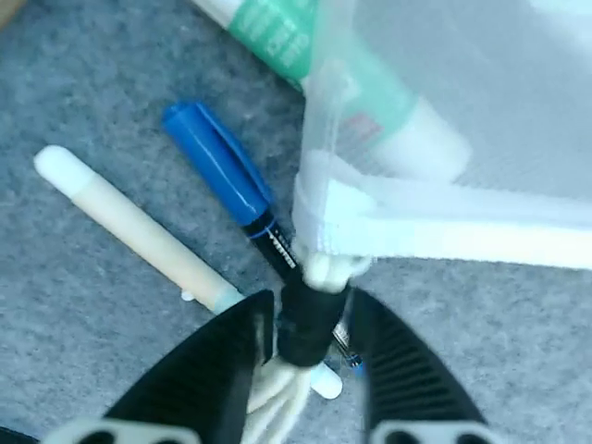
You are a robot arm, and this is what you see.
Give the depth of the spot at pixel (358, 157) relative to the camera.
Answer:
0.123 m
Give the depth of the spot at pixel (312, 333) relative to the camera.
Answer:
0.115 m
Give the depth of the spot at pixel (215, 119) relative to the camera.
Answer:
0.121 m
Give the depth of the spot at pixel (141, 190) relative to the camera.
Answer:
0.139 m
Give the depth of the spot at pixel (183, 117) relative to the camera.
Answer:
0.116 m
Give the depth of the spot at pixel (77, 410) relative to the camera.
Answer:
0.204 m
